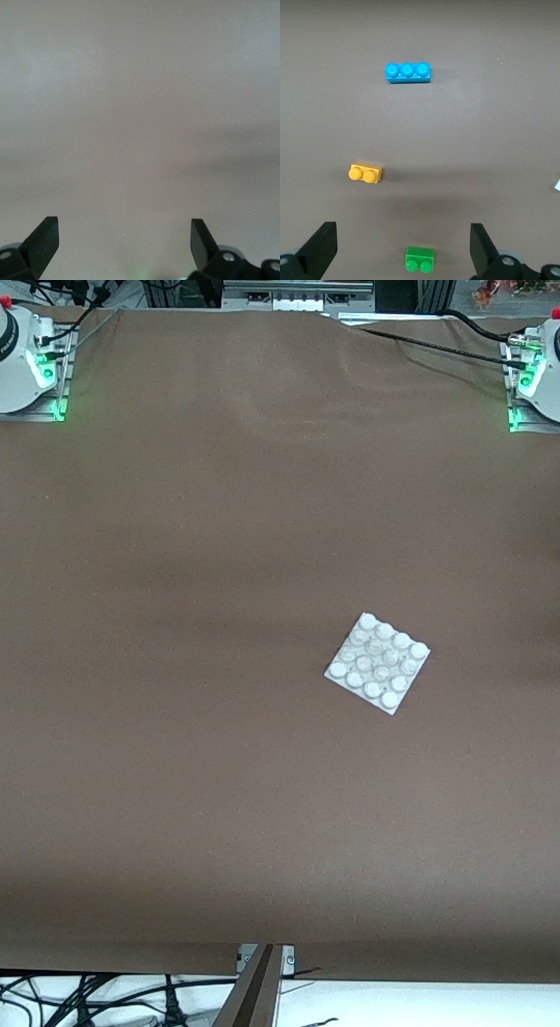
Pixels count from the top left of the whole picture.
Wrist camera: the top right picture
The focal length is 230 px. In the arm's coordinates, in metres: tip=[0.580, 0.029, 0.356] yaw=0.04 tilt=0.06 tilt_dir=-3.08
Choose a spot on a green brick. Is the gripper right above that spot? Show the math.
Green brick: at (420, 259)
Spot straight below the gripper: (423, 155)
Error right in the image ≈ -0.008 m
Error up in the image ≈ -0.226 m
Image right, in the arm's axes = (cos(yaw), sin(yaw)) = (cos(0.04), sin(0.04)) = (0.999, 0.040)
Image up, in the arm's axes = (-sin(yaw), cos(yaw)) = (-0.040, 0.999)
Move = error right × image right + error up × image up = -0.008 × (0.999, 0.040) + (-0.226) × (-0.040, 0.999) = (0.001, -0.226) m
Goal = tip + move = (0.580, 0.029) + (0.001, -0.226) = (0.581, -0.197) m
Length of the move = √(0.001² + (-0.226)²) = 0.226 m
Lined up (within 0.02 m)? 0.226 ≥ 0.02, so no
